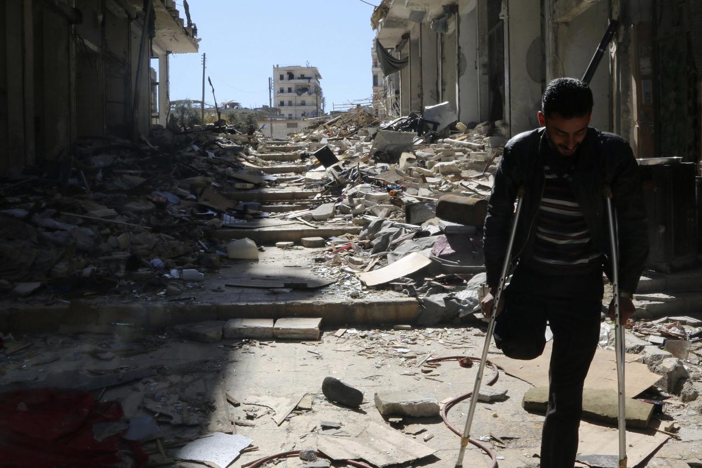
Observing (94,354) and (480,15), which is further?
(480,15)

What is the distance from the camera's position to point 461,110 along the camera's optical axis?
691 inches

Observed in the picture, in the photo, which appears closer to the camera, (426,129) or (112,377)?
(112,377)

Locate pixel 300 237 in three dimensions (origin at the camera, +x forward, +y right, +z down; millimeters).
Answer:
(9656, -774, 50)

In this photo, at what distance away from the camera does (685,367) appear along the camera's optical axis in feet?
14.6

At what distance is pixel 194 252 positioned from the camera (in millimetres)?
8258

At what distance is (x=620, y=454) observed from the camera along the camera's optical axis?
8.44 feet

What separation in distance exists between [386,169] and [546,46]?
416 cm

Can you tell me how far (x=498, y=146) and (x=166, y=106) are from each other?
62.1 ft

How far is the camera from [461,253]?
726cm

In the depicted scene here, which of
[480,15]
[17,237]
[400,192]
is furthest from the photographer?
[480,15]

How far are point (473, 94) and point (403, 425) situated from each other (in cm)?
1456

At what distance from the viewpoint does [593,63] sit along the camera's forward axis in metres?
8.29

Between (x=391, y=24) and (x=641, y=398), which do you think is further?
(x=391, y=24)

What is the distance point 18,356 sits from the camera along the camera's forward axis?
5.17 metres

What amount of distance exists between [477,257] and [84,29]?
40.3 ft

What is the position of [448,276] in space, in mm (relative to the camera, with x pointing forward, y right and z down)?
(6918, 1064, 462)

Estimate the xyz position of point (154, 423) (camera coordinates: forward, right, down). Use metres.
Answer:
(3.77, -1.17, 1.13)

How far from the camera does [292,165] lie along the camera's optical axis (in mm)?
16094

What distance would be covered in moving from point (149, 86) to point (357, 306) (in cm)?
1580

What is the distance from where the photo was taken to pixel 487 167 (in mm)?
11250

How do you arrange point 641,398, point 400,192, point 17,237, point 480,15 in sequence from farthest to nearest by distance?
point 480,15 > point 400,192 > point 17,237 > point 641,398

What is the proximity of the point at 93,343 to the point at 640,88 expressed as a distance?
7086mm
